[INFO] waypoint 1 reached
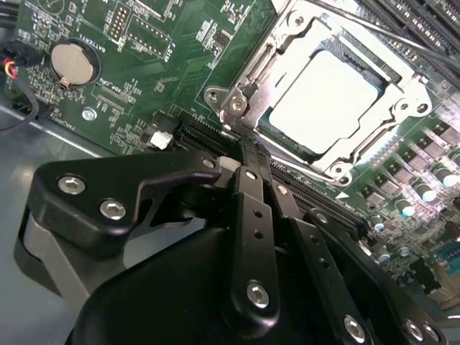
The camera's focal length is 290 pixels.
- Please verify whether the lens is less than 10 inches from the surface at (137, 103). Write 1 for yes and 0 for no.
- 1
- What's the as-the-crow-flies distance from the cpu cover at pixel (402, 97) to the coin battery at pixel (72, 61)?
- I get 6.4 inches.
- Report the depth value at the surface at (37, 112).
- Close to 5.5 inches.
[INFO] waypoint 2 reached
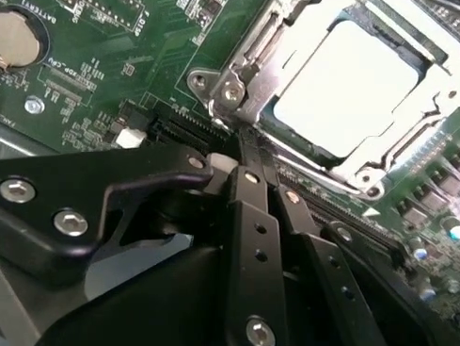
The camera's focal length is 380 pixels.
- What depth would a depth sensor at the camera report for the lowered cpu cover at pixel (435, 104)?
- The lowered cpu cover at pixel (435, 104) sits about 5.8 inches away.
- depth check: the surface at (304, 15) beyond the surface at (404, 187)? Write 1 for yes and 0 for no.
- 0
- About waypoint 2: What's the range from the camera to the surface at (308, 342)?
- Its depth is about 2.9 inches.
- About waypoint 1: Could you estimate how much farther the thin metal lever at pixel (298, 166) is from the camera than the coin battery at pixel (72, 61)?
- by 1.3 inches
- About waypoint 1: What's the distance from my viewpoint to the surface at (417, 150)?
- Somewhere near 6.3 inches.
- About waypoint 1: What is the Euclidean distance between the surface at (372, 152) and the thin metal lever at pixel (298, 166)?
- Just about 1.7 inches.
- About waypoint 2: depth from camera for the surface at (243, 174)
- 4.6 inches or so.
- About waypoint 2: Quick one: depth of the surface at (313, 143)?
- 6.2 inches or so.
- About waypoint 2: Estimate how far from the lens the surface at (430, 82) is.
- About 5.5 inches.
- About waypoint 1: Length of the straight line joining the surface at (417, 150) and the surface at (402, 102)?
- I get 1.4 inches.
